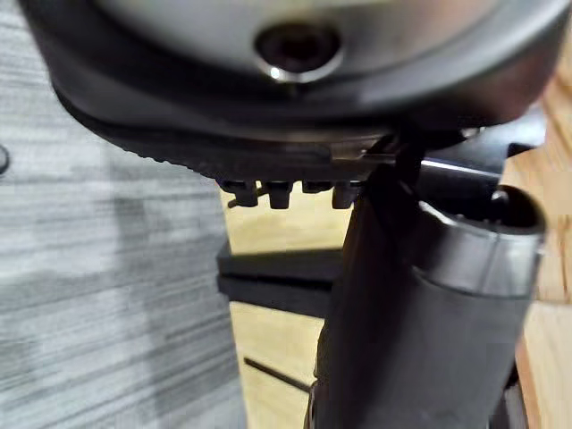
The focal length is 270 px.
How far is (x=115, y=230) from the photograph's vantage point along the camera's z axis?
55.2 centimetres

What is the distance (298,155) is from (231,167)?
2.2 cm

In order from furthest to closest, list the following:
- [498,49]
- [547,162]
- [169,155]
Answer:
[547,162] > [169,155] > [498,49]

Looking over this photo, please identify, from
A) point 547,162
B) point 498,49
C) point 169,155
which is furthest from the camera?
point 547,162

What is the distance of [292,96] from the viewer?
47 millimetres

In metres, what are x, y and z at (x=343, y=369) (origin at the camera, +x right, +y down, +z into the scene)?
(0.011, 0.033, 0.064)

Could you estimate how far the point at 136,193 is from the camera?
577 mm

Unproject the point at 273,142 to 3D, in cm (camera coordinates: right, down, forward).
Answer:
(-0.5, -1.8, 5.7)

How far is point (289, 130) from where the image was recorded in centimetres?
5.2

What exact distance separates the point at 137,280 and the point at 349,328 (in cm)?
63.3

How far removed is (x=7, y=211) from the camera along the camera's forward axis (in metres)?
0.451

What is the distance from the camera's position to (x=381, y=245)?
54 mm

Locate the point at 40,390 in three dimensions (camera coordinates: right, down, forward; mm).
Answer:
(-471, 294, 475)

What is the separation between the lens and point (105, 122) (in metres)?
0.057

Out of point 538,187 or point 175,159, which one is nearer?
point 175,159

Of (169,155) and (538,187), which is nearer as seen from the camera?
(169,155)

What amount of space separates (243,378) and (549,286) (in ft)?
2.356

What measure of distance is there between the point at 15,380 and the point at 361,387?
2.246ft

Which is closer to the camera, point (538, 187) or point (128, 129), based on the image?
point (128, 129)

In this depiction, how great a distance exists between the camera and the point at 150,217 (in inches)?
23.36

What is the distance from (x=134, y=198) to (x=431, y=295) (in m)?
0.651

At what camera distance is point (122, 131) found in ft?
0.192
